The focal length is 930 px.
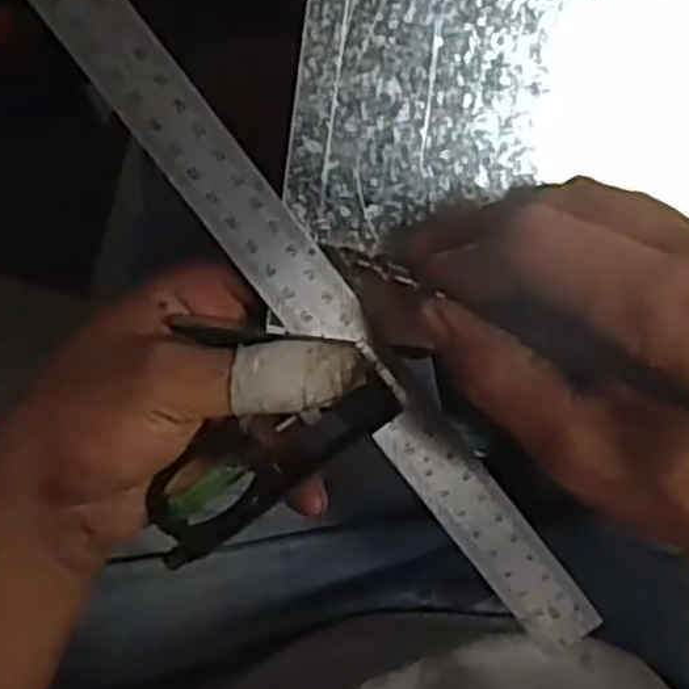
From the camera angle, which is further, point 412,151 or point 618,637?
point 618,637

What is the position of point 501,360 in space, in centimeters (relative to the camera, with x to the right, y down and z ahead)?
(4.4, 0.4, 25.9)

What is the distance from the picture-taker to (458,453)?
33.2 cm

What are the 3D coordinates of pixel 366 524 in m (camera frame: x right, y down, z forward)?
(0.011, 0.089, 0.461)

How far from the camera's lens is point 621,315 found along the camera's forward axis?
0.23 meters

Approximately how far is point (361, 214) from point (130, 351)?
0.09 meters

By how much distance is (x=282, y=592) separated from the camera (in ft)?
1.44

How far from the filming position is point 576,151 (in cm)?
31.0

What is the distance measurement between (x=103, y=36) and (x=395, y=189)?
10.6cm

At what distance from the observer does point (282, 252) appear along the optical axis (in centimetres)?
31.3

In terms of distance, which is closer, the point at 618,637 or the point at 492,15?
the point at 492,15

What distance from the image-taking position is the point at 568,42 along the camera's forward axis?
1.000ft

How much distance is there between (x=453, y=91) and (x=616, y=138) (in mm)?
58

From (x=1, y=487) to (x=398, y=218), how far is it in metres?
0.16

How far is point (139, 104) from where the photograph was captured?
0.30 metres

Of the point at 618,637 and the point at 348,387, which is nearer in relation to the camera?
the point at 348,387

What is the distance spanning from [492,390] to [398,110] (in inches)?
4.18

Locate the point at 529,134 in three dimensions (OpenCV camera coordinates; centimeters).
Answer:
(6.3, -7.1, 31.1)

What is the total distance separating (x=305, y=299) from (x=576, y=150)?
10.6 cm

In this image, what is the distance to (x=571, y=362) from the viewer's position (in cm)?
25.5

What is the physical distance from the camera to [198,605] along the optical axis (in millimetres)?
434
